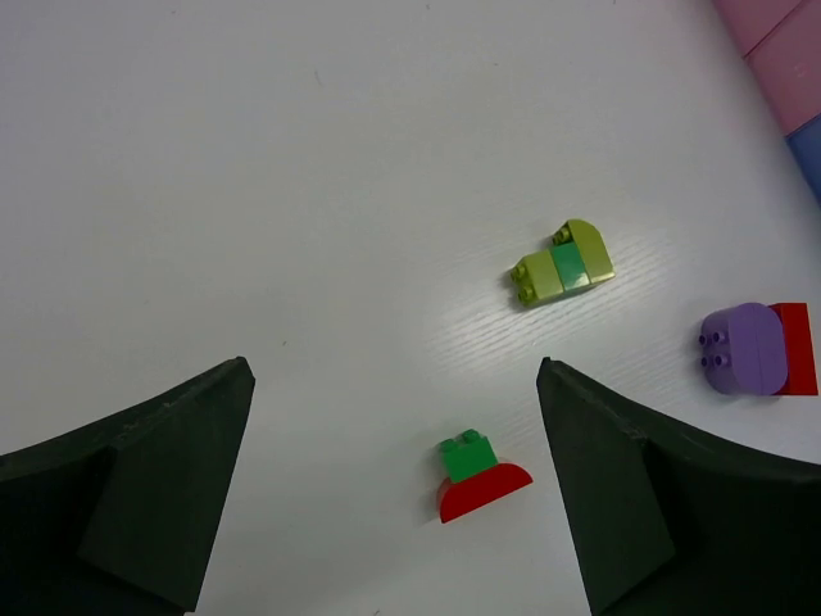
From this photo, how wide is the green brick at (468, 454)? About 0.031 meters
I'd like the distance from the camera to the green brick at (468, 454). About 0.313 meters
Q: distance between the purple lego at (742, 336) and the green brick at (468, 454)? About 0.201 meters
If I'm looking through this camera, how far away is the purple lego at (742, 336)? About 0.335 meters
